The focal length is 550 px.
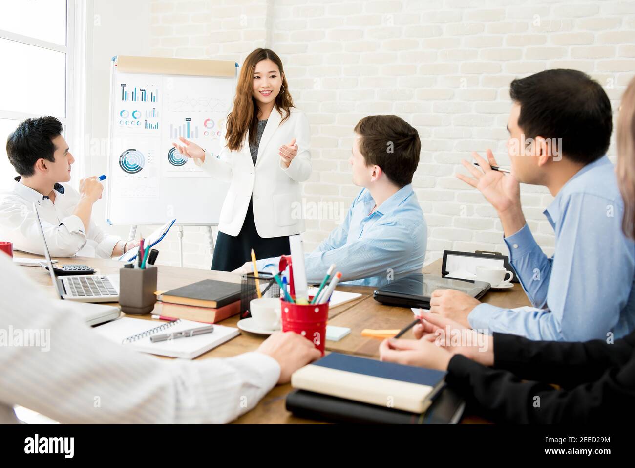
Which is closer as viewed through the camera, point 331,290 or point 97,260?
point 331,290

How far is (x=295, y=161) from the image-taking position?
3076mm

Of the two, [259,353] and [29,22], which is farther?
[29,22]

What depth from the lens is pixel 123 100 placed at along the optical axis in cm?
373

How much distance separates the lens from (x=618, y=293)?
1.10 meters

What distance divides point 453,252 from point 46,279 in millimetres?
1445

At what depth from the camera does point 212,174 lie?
128 inches

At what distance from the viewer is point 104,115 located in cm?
419

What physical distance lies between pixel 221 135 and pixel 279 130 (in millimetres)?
461

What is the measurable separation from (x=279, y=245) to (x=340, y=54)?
1610mm

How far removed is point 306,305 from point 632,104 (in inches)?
25.9

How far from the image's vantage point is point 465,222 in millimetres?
3719

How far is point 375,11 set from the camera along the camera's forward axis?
3859mm

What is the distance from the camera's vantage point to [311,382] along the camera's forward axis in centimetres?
86

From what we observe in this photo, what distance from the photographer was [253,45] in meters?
4.09

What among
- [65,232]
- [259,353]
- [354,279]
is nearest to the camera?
[259,353]

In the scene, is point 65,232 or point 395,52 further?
point 395,52

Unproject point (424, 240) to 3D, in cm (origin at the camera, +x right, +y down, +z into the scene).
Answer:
(39, 2, 202)

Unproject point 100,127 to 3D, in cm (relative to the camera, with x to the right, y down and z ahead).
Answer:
(-165, -81, 417)

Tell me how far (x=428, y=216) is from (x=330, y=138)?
3.04 feet

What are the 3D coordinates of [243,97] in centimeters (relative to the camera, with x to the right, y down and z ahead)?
(-43, -79, 319)

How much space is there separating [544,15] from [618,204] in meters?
2.81
